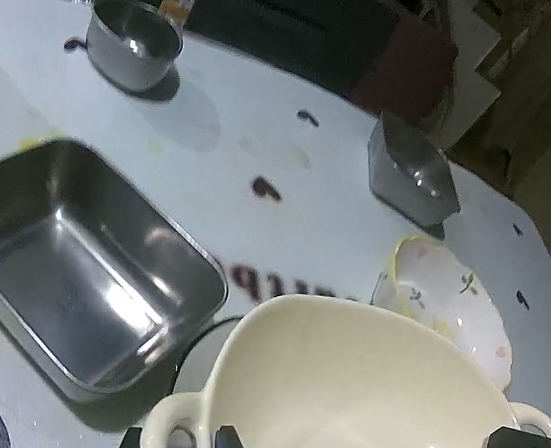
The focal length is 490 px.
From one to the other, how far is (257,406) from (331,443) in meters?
0.05

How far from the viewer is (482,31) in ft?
6.56

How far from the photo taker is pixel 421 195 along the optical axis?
46.9cm

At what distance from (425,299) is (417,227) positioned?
0.377ft

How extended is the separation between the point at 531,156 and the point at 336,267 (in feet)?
9.42

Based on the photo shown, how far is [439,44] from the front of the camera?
1.89 m

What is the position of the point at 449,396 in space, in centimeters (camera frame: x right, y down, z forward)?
(9.1, 8.2, 22.7)

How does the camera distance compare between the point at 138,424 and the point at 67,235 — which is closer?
the point at 138,424

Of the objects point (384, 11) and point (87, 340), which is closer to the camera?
point (87, 340)

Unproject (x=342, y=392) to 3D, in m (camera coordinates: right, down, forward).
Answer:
(0.033, 0.077, 0.220)

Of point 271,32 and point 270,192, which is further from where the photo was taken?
point 271,32

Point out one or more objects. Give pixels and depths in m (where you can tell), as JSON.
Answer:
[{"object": "small round steel cup", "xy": [133, 44]}, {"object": "flowered bowl", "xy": [446, 293], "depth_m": 0.413}, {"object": "rectangular steel tray", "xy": [80, 267], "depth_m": 0.251}, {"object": "square steel container", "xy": [410, 172]}, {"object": "cream two-handled bowl", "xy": [348, 391], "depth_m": 0.221}]

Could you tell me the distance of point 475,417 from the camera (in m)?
0.22

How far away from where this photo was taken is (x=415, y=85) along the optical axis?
202.3 centimetres

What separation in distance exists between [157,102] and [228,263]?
0.556 feet

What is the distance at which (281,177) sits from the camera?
41.9 centimetres

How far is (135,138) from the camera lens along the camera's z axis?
352 millimetres

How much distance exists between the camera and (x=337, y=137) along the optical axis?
0.54m
